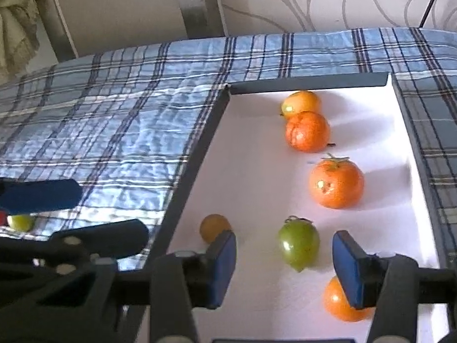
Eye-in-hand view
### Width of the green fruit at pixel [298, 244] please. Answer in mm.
24 mm

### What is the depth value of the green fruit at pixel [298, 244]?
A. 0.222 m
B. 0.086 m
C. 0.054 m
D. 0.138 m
A.

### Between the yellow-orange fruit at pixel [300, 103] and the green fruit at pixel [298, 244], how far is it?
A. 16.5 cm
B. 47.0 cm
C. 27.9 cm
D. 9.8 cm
A.

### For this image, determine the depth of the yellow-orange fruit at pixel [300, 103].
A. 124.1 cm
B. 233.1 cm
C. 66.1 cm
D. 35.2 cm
D.

